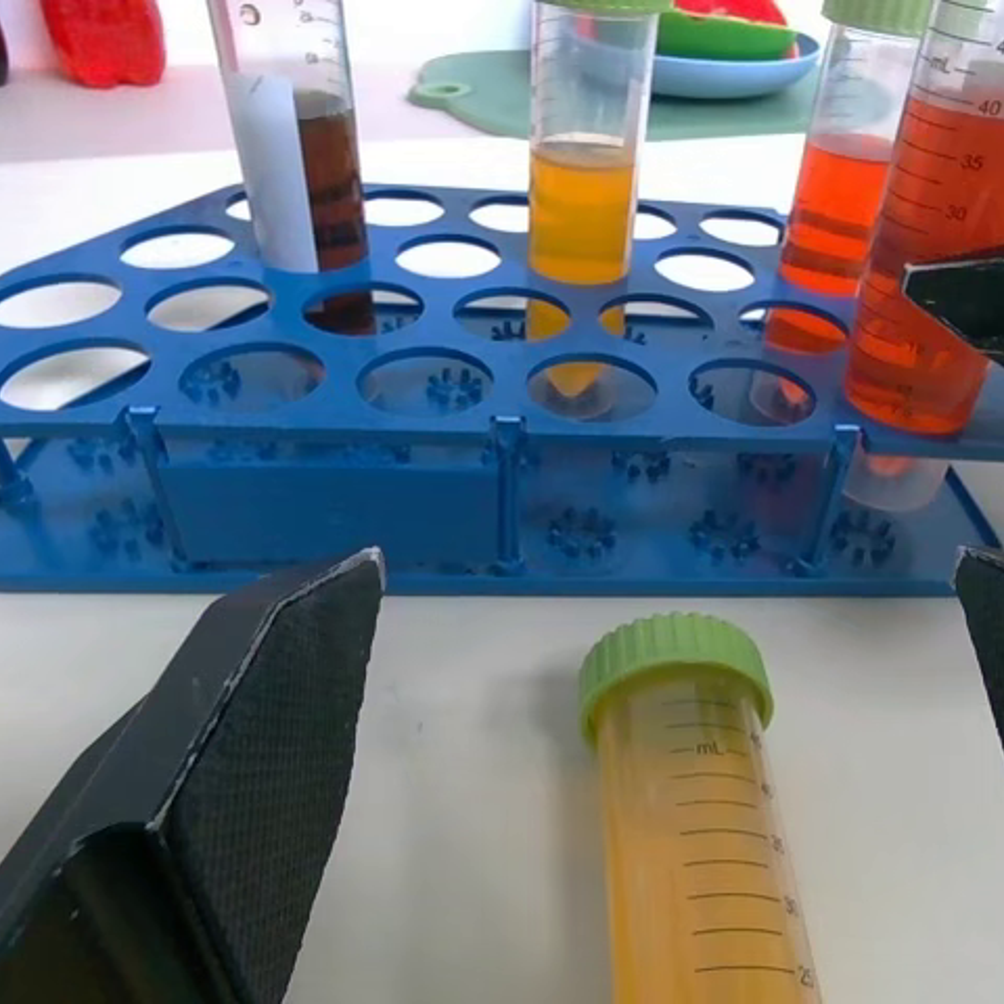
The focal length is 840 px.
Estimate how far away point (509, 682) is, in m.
0.168
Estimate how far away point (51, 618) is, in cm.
17.2
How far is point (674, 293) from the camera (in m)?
0.219
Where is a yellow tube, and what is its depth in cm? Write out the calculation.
Location: (712, 835)
Edge pixels: (603, 823), (774, 805)
Span in pixels = √((774 - 603)² + (823 - 805)²) = 172 px
Physical span ≈ 2.7 cm
Distance = focal length × physical span / span in pixels = 840 × 2.7 / 172 = 13.2 cm
